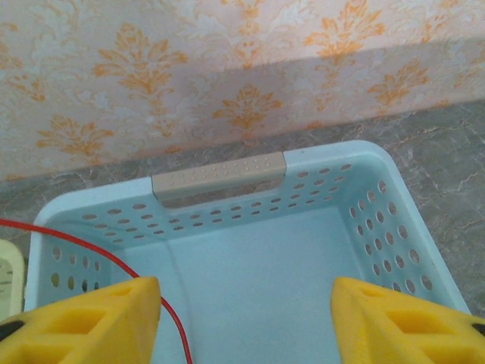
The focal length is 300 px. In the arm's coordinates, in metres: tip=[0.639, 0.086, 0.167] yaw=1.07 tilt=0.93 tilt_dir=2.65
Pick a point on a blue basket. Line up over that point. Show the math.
Blue basket: at (246, 265)
Spot straight below the gripper: (248, 313)
Offset right in the image ≈ -0.002 m
Offset up in the image ≈ 0.034 m
Image right, in the arm's axes = (cos(yaw), sin(yaw)) = (cos(1.07), sin(1.07)) = (0.480, 0.877)
Image up, in the arm's axes = (-sin(yaw), cos(yaw)) = (-0.877, 0.480)
Move = offset right × image right + offset up × image up = -0.002 × (0.480, 0.877) + 0.034 × (-0.877, 0.480) = (-0.031, 0.015) m
Goal = tip + move = (0.639, 0.086) + (-0.031, 0.015) = (0.608, 0.101) m
Length of the move = √((-0.031)² + 0.015²) = 0.034 m
Lined up before the move (within 0.02 m)? 0.034 ≥ 0.02, so no
